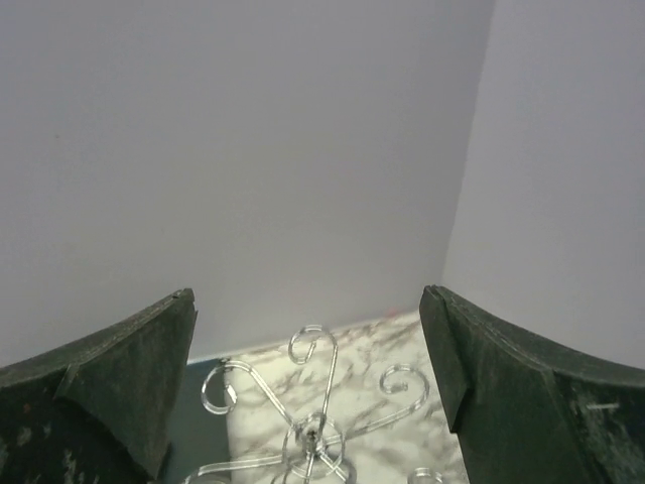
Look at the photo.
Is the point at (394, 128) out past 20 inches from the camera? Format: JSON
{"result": true}

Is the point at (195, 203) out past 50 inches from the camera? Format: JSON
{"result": false}

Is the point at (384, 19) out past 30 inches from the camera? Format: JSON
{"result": false}

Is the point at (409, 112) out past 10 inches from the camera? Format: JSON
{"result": true}

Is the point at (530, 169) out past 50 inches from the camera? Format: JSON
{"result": false}

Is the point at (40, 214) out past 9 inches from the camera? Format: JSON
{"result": true}

